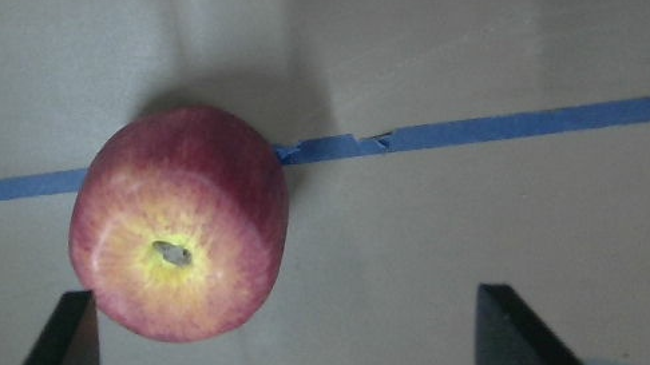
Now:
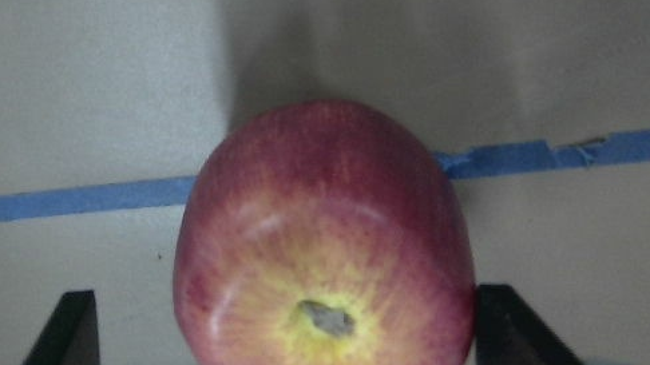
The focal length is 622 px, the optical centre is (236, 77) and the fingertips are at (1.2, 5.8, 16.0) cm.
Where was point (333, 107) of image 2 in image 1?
[190, 110]
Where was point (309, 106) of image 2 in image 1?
[174, 110]
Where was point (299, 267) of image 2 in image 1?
[149, 216]
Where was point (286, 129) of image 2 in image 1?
[152, 125]
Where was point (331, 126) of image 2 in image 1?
[182, 122]
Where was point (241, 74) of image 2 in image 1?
[130, 88]
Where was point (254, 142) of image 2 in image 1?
[129, 134]
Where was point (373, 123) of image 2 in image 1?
[216, 121]
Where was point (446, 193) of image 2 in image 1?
[269, 170]
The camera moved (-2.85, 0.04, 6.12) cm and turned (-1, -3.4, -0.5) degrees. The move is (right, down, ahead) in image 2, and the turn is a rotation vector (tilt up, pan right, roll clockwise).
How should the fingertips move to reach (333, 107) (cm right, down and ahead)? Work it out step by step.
Match in image 1: (190, 110)
Lens distortion: small
Corrected for the turn = (190, 110) rotated by (1, 3.4, 0.5) degrees = (227, 99)
Disparity in x = 227 − 333 = -106 px
Pixels from centre = 227 − 236 = -9 px
Depth = (focal length × move right − pixels from centre × move ahead) ÷ disparity = (622 × (-2.85) − (-9) × 6.12) ÷ (-106) = (-1772.7 − (-55.08)) ÷ (-106) = -1717.62 ÷ (-106) = 16.2 cm
Right of the camera = (x − centre x) × depth ÷ focal length = (333 − 236) × 16.2 ÷ 622 = 2.5 cm
Down from the camera = (y − centre y) × depth ÷ focal length = (107 − 77) × 16.2 ÷ 622 = 0.8 cm
From the fingertips = (right, down, depth) − fingertips = (2.5, 0.8, 16.2) − (1.2, 5.8, 16.0) = (1.3, -5.0, 0.2) cm
If I closed now, would that point be between the fingertips? no
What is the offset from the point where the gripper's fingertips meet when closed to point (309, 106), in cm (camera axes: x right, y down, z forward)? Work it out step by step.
Match in image 1: (174, 110)
Lens distortion: small
Corrected for the turn = (174, 110) rotated by (1, 3.4, 0.5) degrees = (211, 99)
Disparity in x = 211 − 309 = -98 px
Pixels from centre = 211 − 236 = -25 px
Depth = (focal length × move right − pixels from centre × move ahead) ÷ disparity = (622 × (-2.85) − (-25) × 6.12) ÷ (-98) = (-1772.7 − (-153)) ÷ (-98) = -1619.7 ÷ (-98) = 16.5 cm
Right of the camera = (x − centre x) × depth ÷ focal length = (309 − 236) × 16.5 ÷ 622 = 1.9 cm
Down from the camera = (y − centre y) × depth ÷ focal length = (106 − 77) × 16.5 ÷ 622 = 0.8 cm
From the fingertips = (right, down, depth) − fingertips = (1.9, 0.8, 16.5) − (1.2, 5.8, 16.0) = (0.7, -5.0, 0.5) cm
If I closed now, would that point be between the fingertips? no
